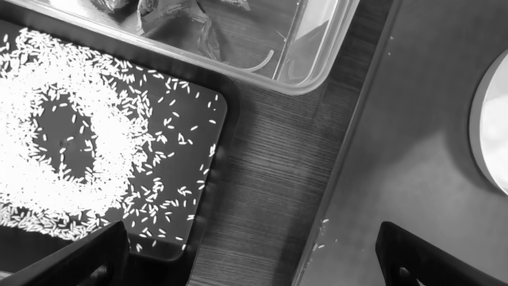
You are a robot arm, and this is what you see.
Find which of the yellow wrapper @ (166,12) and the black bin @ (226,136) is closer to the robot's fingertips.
black bin

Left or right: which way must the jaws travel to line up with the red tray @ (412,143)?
right

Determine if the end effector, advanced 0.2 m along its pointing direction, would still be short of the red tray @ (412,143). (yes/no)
no

